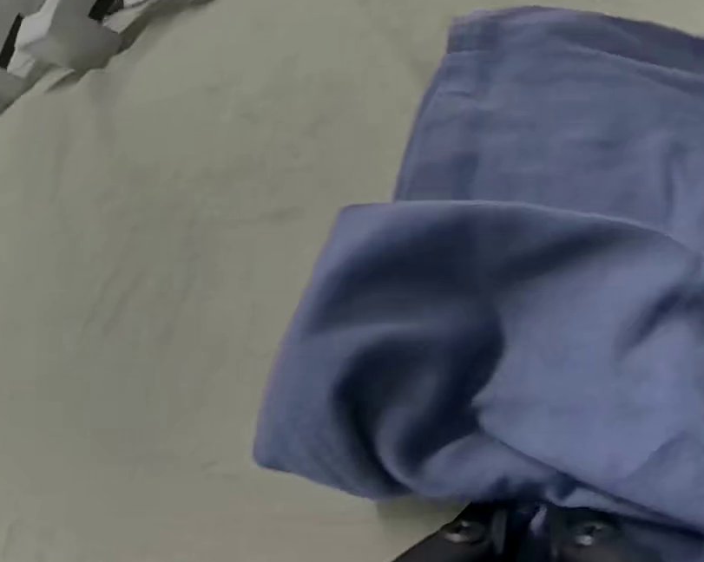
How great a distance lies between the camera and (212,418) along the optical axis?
13.2cm

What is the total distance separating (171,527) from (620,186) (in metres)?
0.161

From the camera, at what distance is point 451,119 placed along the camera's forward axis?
17.2 cm

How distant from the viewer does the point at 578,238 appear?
0.111 metres

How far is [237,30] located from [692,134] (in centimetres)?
28.4

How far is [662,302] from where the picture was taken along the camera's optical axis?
0.098 m

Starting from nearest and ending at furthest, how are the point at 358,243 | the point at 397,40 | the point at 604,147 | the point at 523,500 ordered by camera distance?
the point at 523,500
the point at 358,243
the point at 604,147
the point at 397,40

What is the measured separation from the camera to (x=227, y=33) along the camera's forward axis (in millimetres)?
309

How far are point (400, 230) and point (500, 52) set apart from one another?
12.2cm

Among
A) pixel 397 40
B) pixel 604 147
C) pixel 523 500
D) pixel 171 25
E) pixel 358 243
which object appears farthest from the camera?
pixel 171 25

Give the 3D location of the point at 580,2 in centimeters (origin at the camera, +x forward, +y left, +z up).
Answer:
(22.9, -11.6, 16.1)

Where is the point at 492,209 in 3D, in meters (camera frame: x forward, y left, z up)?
(0.113, -0.033, 0.017)

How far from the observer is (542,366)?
0.104 meters

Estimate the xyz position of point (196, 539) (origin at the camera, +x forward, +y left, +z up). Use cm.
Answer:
(11.3, 4.3, -6.2)

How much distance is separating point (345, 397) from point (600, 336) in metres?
0.059

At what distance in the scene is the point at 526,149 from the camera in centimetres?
15.3

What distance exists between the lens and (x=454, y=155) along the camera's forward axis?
16.1 cm

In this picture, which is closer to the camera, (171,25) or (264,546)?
(264,546)

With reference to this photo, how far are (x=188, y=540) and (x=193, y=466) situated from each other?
0.020 metres

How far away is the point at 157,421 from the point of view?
0.451ft

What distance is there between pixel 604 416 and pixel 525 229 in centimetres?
4.8

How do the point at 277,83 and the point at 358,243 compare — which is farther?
the point at 277,83
